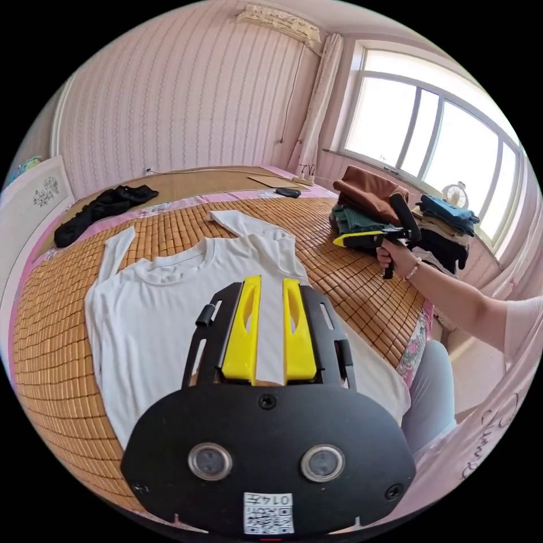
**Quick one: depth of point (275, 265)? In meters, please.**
Roughly 0.428 m from the viewpoint.

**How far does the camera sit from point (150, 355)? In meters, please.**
I'd say 0.216 m.

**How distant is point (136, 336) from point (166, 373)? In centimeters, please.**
Straight line: 10.0 cm.

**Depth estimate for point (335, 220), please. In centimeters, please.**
68.5 cm.

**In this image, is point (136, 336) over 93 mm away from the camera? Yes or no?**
Yes.

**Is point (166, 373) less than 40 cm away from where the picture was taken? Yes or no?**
Yes.

